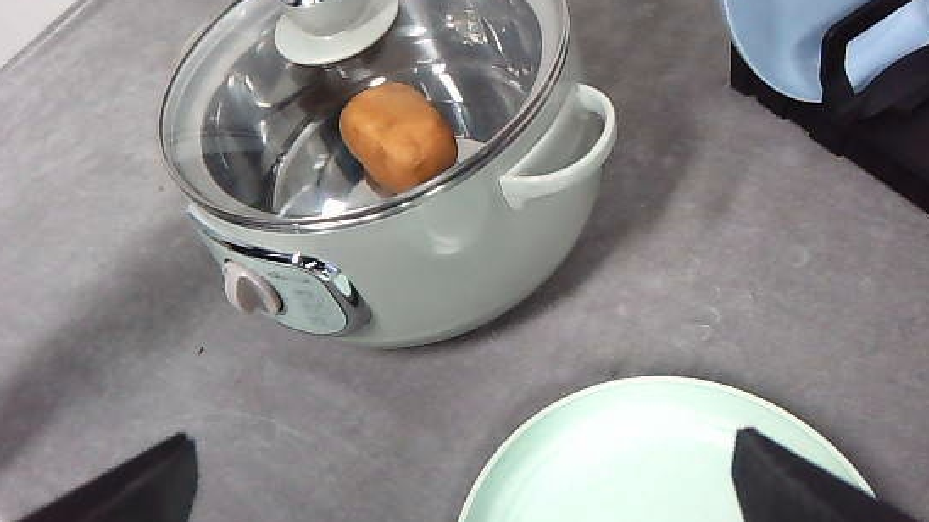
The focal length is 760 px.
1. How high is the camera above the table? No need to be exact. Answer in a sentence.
The camera is at 39 cm.
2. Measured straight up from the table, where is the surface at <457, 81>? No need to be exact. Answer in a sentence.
Its height is 5 cm.
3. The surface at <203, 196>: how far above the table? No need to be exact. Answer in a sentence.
It's 13 cm up.
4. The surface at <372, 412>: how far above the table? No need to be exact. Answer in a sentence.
Its height is 0 cm.
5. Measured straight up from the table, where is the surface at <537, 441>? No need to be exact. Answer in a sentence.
Its height is 2 cm.
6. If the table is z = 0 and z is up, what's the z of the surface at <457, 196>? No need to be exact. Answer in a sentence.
It's 13 cm up.
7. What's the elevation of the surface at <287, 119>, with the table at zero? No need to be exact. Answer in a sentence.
Its height is 7 cm.
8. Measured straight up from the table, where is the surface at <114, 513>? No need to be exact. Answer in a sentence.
Its height is 32 cm.
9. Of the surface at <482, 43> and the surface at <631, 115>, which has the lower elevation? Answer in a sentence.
It's the surface at <631, 115>.
